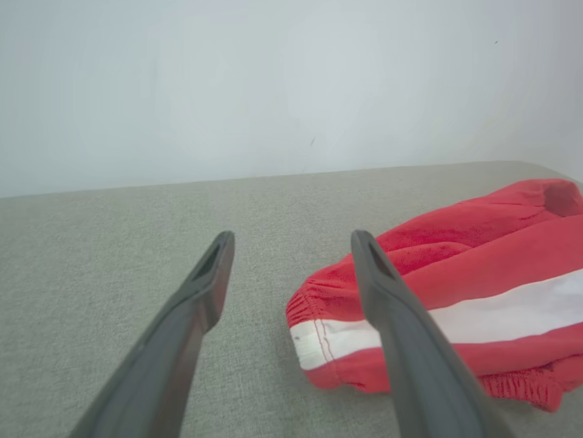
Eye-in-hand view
nearest to cam (the spot at <414, 274>|the spot at <533, 227>) - The spot at <414, 274>.
nearest to cam (the spot at <325, 102>|the spot at <501, 216>) - The spot at <501, 216>.
nearest to cam (the spot at <291, 189>|the spot at <388, 157>) - The spot at <291, 189>.
